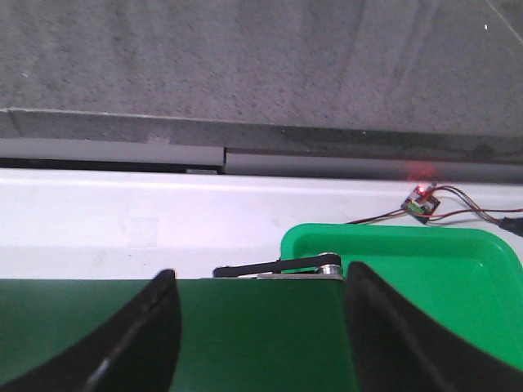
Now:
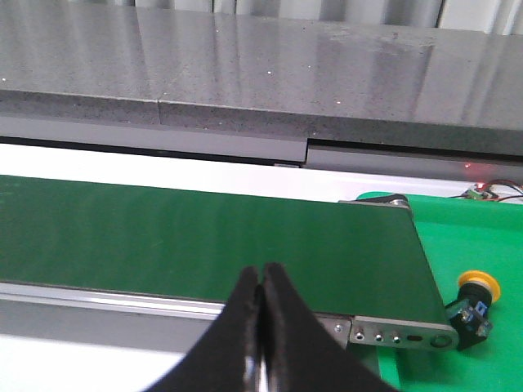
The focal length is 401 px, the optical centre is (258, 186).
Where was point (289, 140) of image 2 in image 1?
[201, 147]
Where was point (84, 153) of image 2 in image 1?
out of view
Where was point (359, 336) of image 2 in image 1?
out of view
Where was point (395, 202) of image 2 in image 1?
[327, 268]
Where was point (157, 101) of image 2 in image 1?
[7, 110]
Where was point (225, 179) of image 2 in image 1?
[121, 203]
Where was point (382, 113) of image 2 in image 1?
[315, 113]
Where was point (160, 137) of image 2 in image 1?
[25, 147]
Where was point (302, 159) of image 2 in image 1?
[220, 163]
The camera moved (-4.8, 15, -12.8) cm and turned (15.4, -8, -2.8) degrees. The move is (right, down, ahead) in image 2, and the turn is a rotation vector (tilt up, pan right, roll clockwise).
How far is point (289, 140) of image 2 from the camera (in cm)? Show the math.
In image 1: (201, 147)
Lens distortion: small
Without the rotation = (201, 147) rotated by (-15.4, 8, 2.8) degrees = (257, 254)
Shift in y = 254 - 140 = 114 px
Pixels from centre = 254 - 186 = 68 px
Depth = (focal length · move down - pixels from centre · move ahead) / shift = (401 · 15 - 68 · (-12.8)) / 114 = (6015 - (-870.4)) / 114 = 6885.4 / 114 = 60.4 cm
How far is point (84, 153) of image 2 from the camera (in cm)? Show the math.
In image 1: out of view, so can't triangulate
Estimated depth ≈ 63.0 cm
